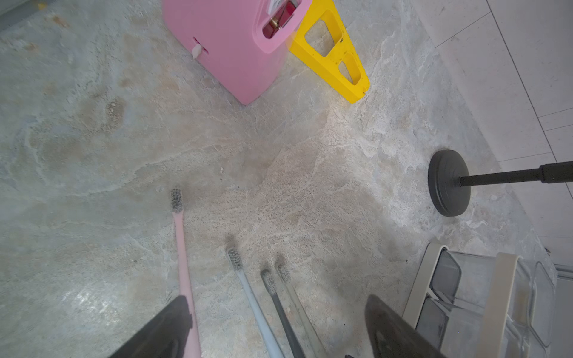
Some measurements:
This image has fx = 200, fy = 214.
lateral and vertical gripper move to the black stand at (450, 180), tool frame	right by 0.295 m and down by 0.056 m
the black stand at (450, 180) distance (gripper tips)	0.388 m
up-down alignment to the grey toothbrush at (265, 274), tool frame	down by 0.078 m
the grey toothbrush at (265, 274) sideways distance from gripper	left by 0.013 m
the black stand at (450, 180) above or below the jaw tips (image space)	above
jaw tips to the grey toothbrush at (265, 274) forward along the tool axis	0.083 m
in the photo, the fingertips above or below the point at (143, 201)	below
